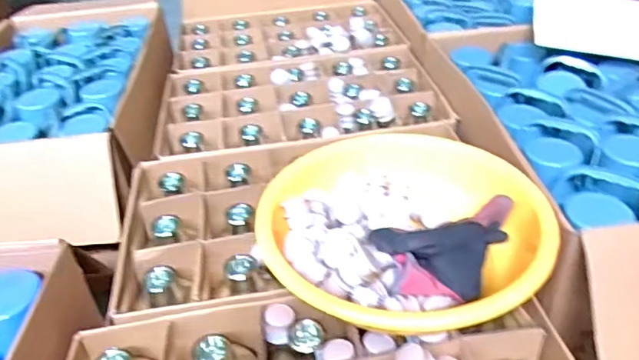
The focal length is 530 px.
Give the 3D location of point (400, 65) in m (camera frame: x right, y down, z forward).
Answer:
(0.193, -0.274, 1.268)

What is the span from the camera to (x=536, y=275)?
589 mm

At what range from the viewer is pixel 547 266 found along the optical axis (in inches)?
23.32

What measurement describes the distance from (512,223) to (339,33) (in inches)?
31.53

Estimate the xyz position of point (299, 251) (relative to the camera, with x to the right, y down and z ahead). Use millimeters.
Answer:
(-25, 91, 678)

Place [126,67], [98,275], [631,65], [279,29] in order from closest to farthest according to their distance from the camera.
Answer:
[98,275] → [631,65] → [126,67] → [279,29]

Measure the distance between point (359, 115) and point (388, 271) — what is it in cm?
46.7

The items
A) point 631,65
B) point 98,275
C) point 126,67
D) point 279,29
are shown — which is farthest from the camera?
point 279,29

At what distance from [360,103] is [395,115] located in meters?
0.078

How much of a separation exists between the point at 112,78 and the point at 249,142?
383 millimetres

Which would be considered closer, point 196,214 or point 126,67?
point 196,214

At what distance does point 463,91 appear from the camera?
3.457ft

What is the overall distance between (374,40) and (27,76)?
810 mm

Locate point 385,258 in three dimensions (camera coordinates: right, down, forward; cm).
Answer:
(8.2, 9.7, 65.9)

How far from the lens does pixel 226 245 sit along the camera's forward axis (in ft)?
2.645

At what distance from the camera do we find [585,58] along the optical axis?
1078mm

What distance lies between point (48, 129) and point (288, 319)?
2.066 ft

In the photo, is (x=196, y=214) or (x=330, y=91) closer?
(x=196, y=214)

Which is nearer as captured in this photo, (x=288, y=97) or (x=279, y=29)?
(x=288, y=97)

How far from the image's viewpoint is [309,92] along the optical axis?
1156 millimetres

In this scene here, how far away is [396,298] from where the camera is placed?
24.42 inches

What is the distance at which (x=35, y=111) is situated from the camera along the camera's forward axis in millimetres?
1086

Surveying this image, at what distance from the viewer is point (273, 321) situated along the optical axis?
2.227 feet
